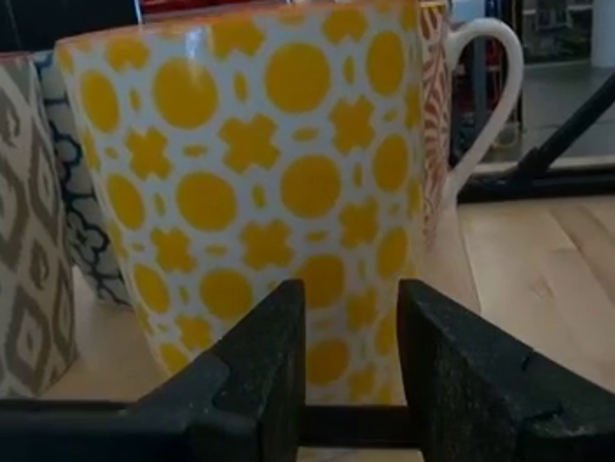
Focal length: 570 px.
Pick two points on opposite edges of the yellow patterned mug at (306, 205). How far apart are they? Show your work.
True size ≈ 7.1 cm
Edge pixels: (105, 220), (424, 197)
Size in pixels = √((424 - 105)² + (220 - 197)²) = 320 px
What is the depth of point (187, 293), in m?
0.116
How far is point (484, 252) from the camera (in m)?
0.595
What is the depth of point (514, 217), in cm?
68.5
